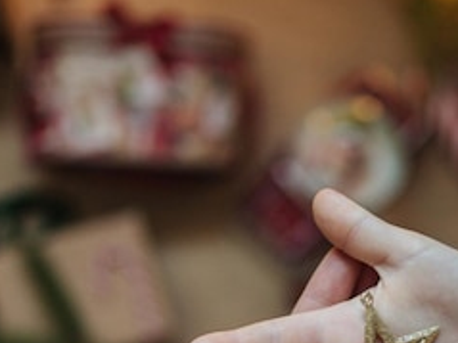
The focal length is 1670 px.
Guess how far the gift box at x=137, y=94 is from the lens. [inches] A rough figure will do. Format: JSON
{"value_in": 43}
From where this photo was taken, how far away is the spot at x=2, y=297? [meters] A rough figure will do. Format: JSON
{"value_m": 1.07}
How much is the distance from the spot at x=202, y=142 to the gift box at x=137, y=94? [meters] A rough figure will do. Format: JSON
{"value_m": 0.05}
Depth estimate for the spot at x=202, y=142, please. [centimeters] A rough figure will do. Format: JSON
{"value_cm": 110}
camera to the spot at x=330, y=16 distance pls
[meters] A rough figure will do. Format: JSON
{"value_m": 1.17}
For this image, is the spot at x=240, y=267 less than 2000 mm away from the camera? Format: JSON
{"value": true}
